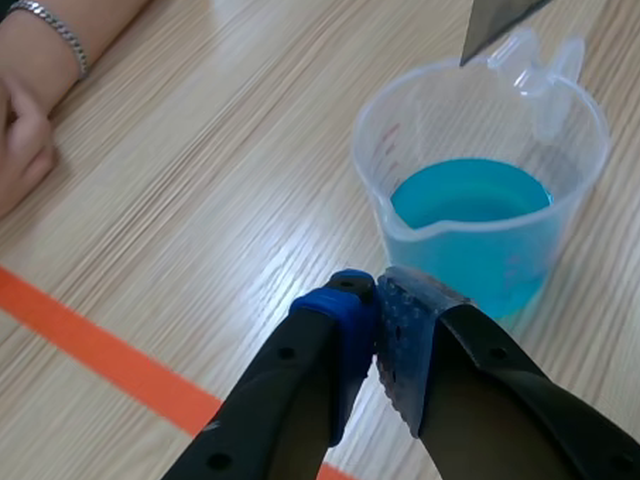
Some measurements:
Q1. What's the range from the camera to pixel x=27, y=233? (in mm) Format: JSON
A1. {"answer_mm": 348}

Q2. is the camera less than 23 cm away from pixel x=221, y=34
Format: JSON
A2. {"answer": false}

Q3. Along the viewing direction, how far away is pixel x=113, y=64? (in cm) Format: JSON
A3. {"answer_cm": 44.4}

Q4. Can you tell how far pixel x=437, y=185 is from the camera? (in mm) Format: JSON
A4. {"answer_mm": 273}

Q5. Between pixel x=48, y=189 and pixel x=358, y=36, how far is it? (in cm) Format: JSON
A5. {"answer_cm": 23.9}

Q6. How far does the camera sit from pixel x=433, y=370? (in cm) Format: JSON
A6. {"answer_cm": 8.9}

